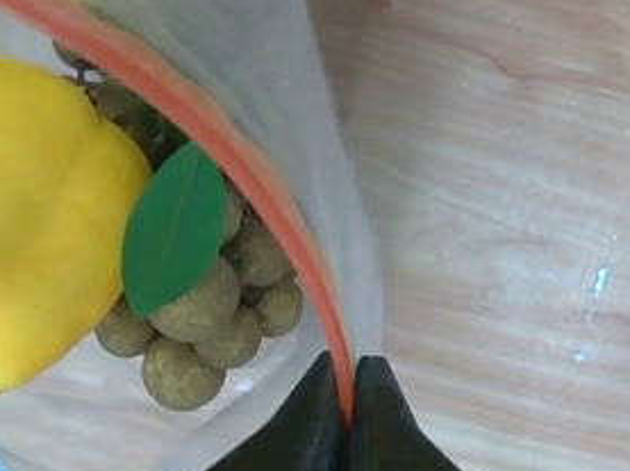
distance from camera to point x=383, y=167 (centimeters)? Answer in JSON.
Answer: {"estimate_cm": 36.3}
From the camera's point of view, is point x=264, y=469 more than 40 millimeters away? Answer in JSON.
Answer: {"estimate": true}
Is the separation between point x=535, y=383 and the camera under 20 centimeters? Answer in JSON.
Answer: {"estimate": false}
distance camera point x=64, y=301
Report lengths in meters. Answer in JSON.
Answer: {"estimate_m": 0.222}
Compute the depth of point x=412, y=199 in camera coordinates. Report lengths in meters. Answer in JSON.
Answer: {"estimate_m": 0.363}
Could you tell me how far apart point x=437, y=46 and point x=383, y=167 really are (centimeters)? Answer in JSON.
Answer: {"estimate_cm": 5.3}
